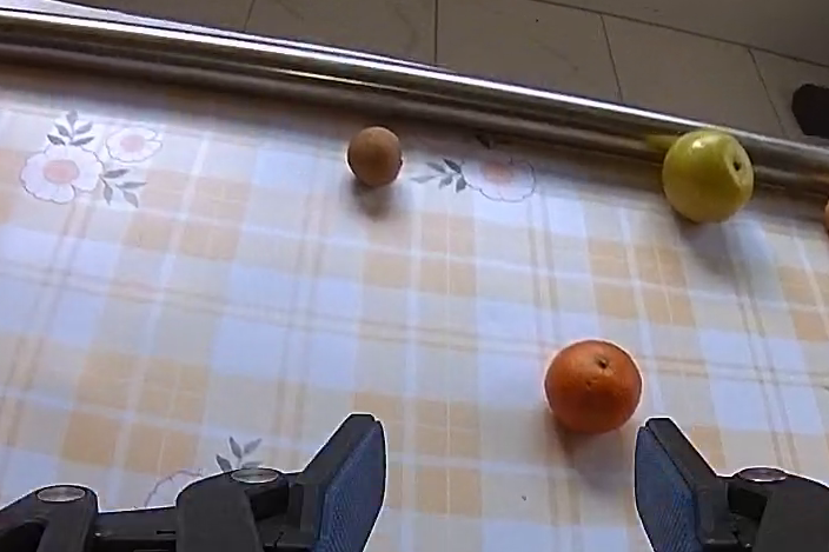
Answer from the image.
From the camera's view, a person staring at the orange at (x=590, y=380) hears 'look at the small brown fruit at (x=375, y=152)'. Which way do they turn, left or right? left
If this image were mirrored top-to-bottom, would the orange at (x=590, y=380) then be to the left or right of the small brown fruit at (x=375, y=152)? right
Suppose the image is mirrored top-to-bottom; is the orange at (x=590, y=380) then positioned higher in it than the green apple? yes
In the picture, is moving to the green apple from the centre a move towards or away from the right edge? towards
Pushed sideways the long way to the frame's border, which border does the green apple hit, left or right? left
